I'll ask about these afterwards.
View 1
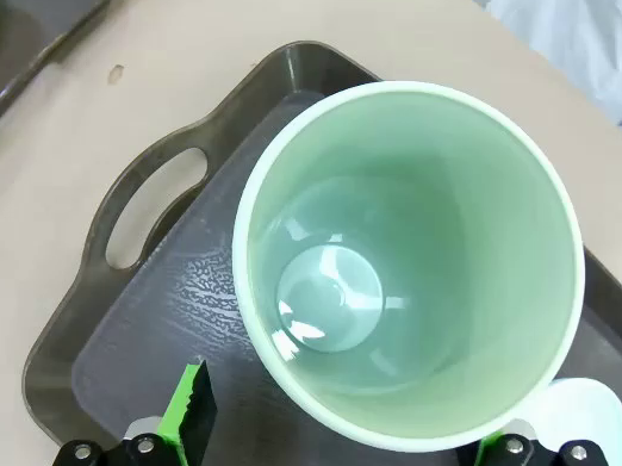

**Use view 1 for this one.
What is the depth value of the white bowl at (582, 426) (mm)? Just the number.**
201

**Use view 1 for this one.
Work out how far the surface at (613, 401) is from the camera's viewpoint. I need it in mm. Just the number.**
199

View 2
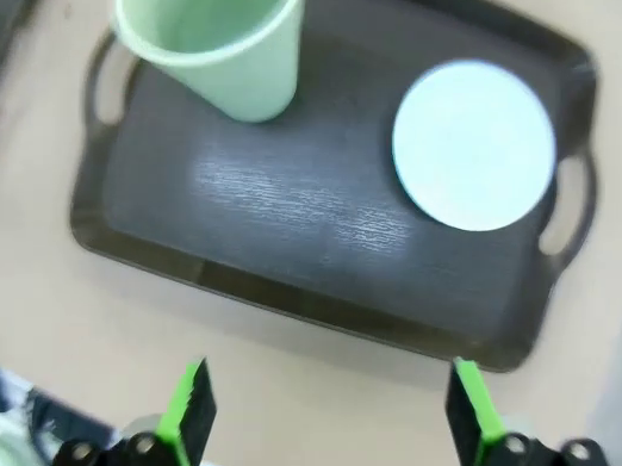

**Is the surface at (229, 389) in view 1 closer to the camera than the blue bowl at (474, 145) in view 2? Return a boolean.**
true

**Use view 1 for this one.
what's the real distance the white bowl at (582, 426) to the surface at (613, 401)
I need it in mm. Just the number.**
25

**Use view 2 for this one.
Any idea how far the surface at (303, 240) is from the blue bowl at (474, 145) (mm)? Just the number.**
145

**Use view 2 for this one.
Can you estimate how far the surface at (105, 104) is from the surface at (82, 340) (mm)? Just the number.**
210

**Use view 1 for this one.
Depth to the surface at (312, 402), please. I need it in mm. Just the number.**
84

